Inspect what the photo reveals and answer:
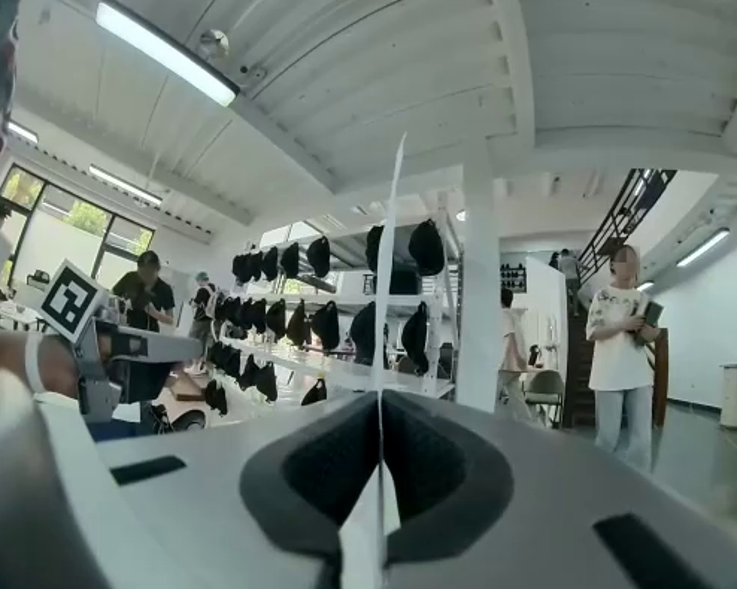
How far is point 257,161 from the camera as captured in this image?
2092 millimetres

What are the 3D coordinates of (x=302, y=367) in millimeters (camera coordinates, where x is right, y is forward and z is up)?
(-381, 1241, -419)

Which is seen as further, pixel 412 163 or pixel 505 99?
pixel 412 163

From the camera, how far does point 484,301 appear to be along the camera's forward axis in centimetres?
119.5

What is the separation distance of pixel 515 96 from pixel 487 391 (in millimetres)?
1831

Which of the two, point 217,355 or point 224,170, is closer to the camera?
point 217,355

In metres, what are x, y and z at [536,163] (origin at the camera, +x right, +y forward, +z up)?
(1.216, 1.227, 0.949)

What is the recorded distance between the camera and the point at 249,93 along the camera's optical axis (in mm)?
1258

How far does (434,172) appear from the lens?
1.647 meters

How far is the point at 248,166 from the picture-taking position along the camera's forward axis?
2.176 m

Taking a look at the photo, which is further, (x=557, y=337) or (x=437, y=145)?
(x=557, y=337)

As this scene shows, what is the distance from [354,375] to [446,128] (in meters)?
1.878

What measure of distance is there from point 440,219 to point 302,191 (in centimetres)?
218.9

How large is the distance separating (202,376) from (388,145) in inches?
157.91

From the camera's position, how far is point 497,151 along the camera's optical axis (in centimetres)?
137.6

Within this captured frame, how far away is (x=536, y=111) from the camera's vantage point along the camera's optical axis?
1047mm

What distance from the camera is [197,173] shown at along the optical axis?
7.533 ft
